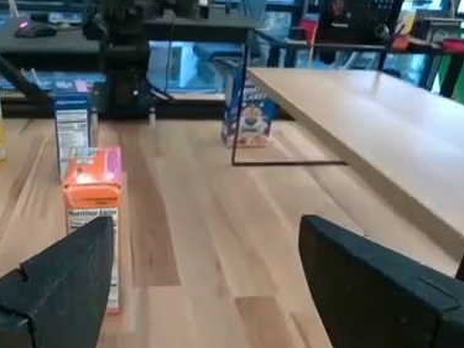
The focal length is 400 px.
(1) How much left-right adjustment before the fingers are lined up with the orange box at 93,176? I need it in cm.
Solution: 6.8 cm to the left
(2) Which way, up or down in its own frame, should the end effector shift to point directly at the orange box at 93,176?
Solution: down
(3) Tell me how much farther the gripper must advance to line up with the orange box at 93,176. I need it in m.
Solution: 0.171 m
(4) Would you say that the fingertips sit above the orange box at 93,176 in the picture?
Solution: no
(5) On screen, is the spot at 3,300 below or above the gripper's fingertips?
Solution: below
